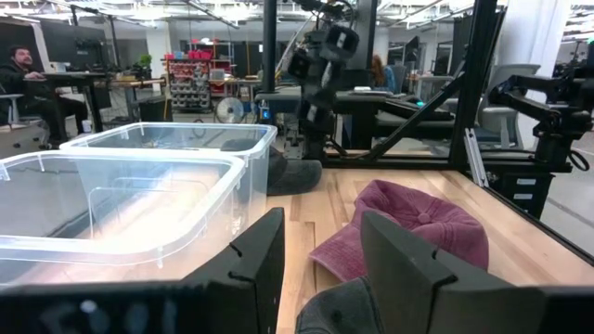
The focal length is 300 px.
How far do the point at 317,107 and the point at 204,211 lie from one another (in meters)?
0.382

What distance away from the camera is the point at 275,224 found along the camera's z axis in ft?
0.294

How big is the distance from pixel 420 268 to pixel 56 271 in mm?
230

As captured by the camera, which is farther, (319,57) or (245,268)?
(319,57)

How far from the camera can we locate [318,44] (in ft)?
1.923

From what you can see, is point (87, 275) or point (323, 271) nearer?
point (87, 275)

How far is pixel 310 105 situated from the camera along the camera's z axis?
0.557 metres

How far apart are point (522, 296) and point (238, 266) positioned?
0.050 m

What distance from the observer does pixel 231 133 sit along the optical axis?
18.22 inches

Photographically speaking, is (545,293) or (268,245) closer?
(545,293)

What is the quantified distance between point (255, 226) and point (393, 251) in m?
0.039

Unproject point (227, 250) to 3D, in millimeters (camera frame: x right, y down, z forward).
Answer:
(-17, 19, 72)

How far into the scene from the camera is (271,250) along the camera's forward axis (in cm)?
7.5

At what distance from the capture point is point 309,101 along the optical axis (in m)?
0.554

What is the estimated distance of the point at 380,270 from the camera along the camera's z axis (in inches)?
3.41

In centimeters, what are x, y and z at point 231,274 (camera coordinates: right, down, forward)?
(-1.4, 2.1, 6.1)

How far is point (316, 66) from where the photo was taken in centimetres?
55.8

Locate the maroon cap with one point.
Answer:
(455,236)
